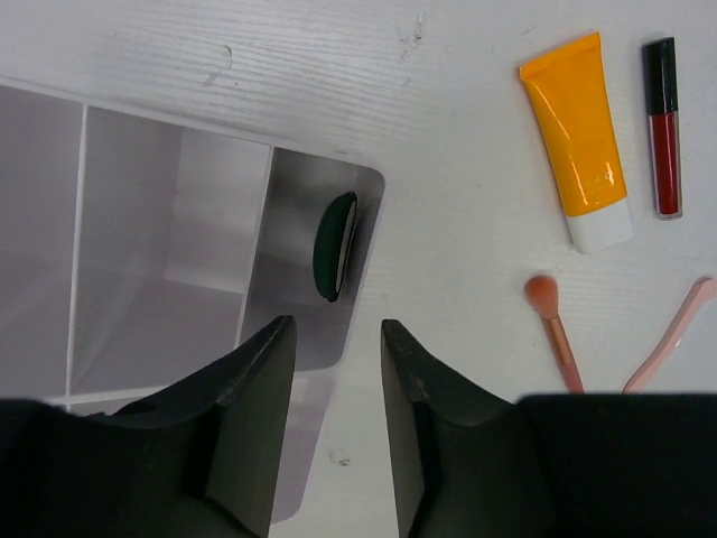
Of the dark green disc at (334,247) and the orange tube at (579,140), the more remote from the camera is the orange tube.
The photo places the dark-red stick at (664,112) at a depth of twenty-four centimetres.
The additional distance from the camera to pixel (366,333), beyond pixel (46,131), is seven centimetres.
